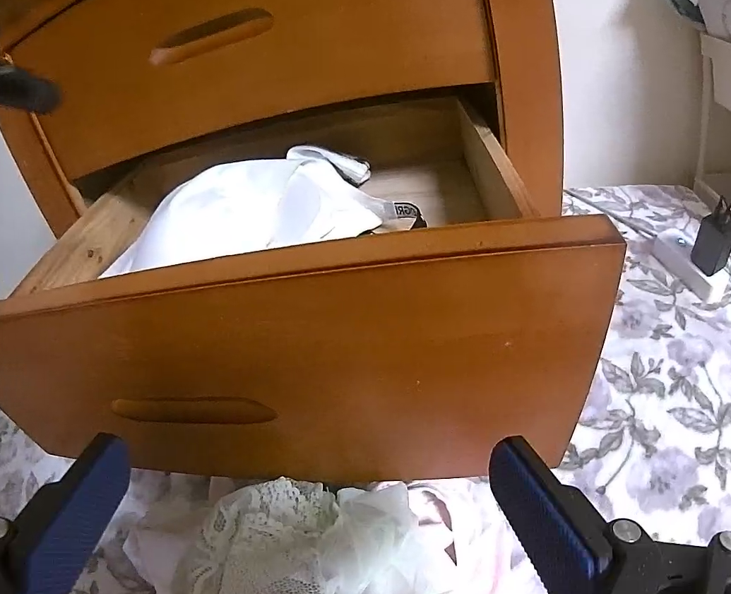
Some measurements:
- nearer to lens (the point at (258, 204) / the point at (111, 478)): The point at (111, 478).
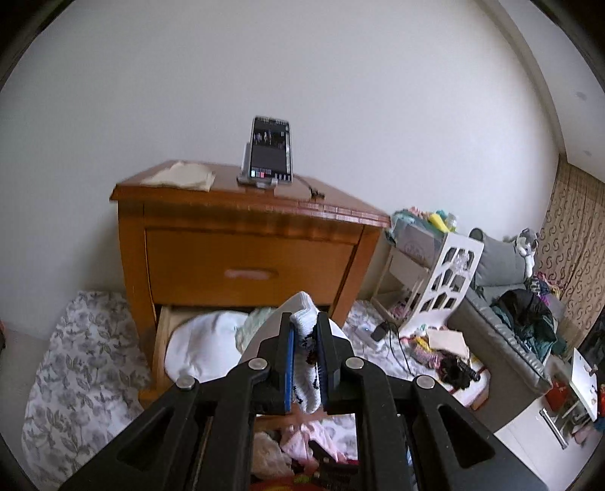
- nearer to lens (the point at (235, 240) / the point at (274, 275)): The point at (235, 240).
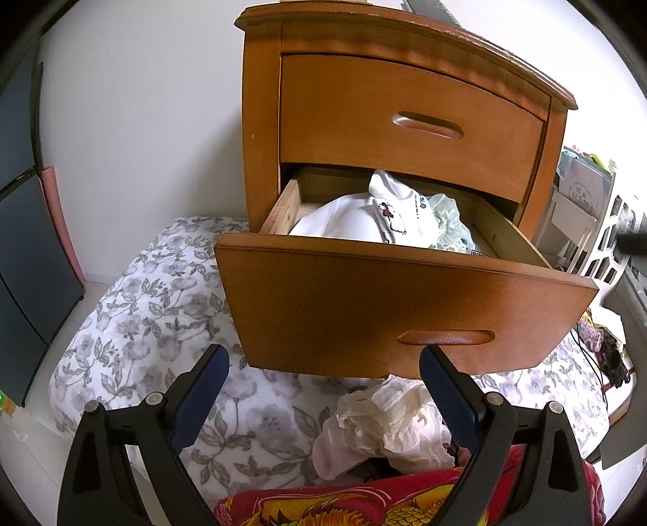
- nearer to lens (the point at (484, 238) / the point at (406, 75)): The point at (406, 75).
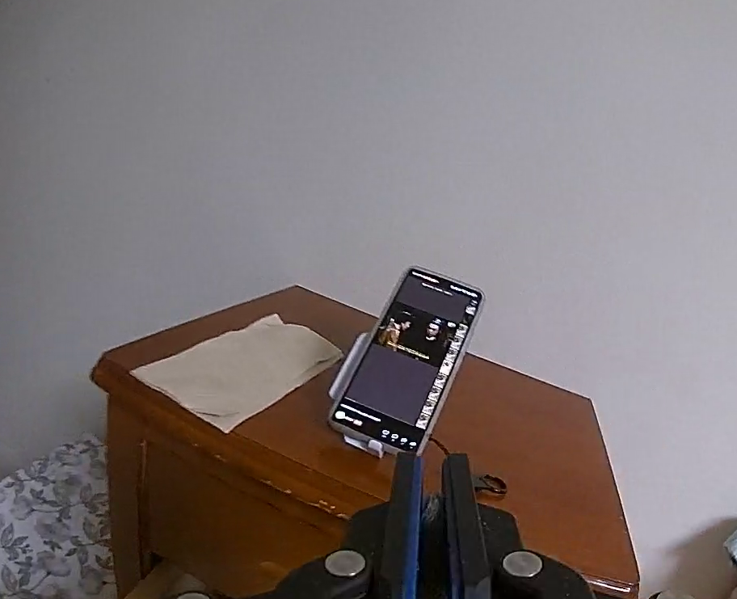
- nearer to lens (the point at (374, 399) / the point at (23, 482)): The point at (374, 399).
